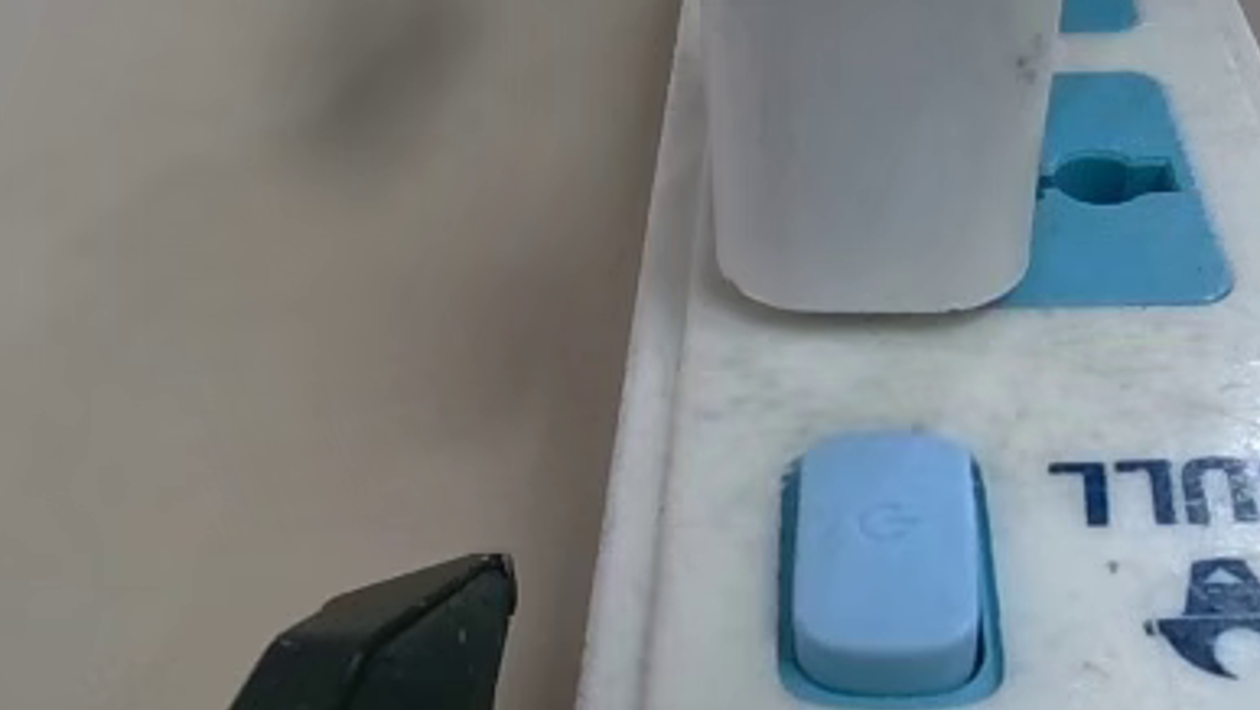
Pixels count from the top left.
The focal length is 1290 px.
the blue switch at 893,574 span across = 1.1 centimetres.
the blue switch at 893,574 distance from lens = 7.7 centimetres.
